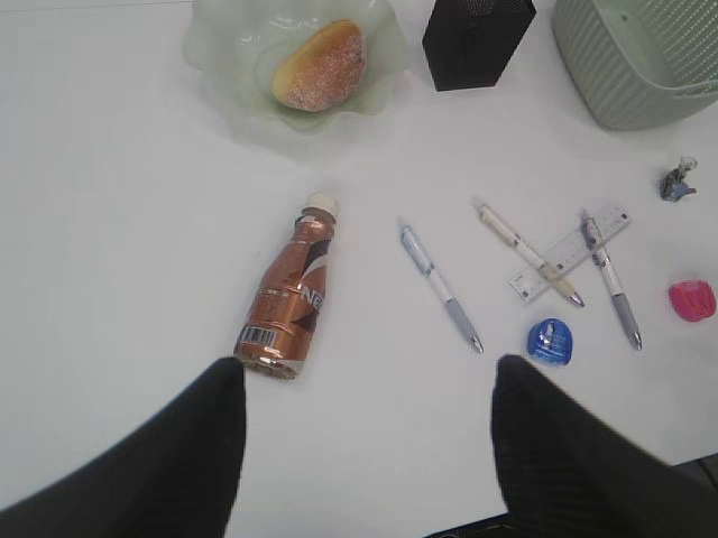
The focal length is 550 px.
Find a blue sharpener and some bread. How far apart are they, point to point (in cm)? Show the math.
Blue sharpener: at (550, 344), depth: about 50.4 cm
Bread: at (320, 75), depth: about 53.5 cm
Gap across the image: about 33.1 cm
Depth gap = 53.5 - 50.4 = 3.1 cm
Straight-line distance = sqrt(gap across the image^2 + depth gap^2) = sqrt(33.1^2 + 3.1^2) = 33.2 cm
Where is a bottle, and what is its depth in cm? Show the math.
Pixel: (275, 336)
Opposite edges: (265, 274), (325, 294)
Size in pixels = sqrt((325 - 265)^2 + (294 - 274)^2) = 63 px
Actual size: about 5.3 cm
Depth = focal length * actual size / size in pixels = 550 * 5.3 / 63 = 46.3 cm
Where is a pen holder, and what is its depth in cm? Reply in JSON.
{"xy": [472, 36], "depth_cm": 54.6}
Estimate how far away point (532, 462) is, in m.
0.097
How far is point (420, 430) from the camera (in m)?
0.477
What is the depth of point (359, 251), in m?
0.530
